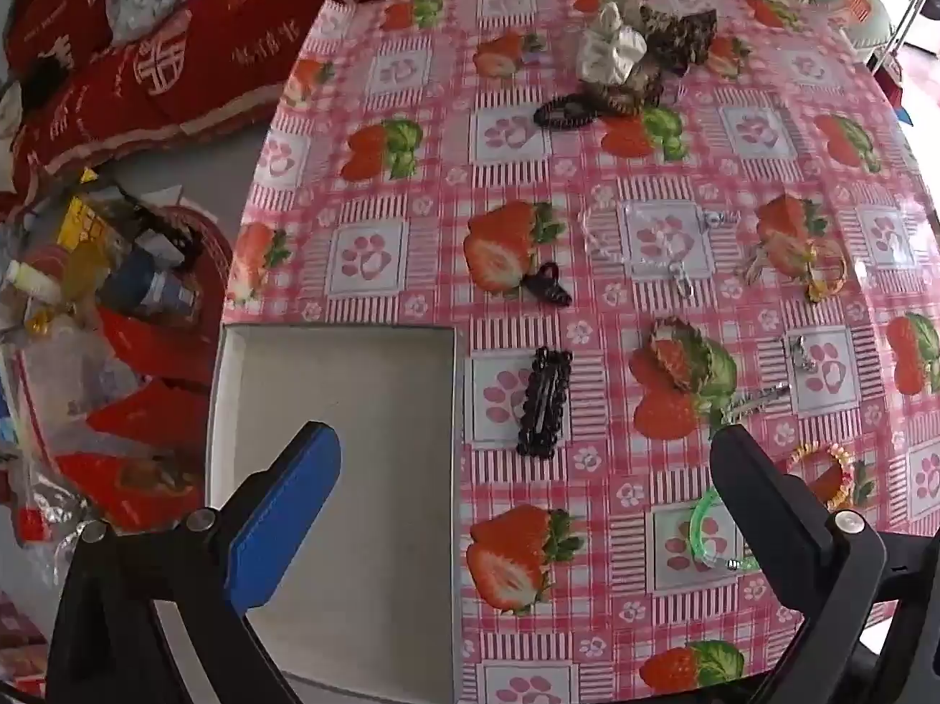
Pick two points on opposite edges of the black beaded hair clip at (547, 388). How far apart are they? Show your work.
Physical size ≈ 7.7 cm
Edges: (535, 456), (555, 350)
Apparent size = √((555 − 535)² + (456 − 350)²) = 108 px
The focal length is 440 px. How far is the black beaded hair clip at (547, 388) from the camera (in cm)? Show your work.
Distance = focal length × physical size ÷ apparent size = 440 × 7.7 ÷ 108 = 31.4 cm
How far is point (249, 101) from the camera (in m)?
1.004
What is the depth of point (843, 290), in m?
0.315
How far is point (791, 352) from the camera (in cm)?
30.4
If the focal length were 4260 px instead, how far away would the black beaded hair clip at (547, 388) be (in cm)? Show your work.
Distance = focal length × physical size ÷ apparent size = 4260 × 7.7 ÷ 108 = 303.7 cm
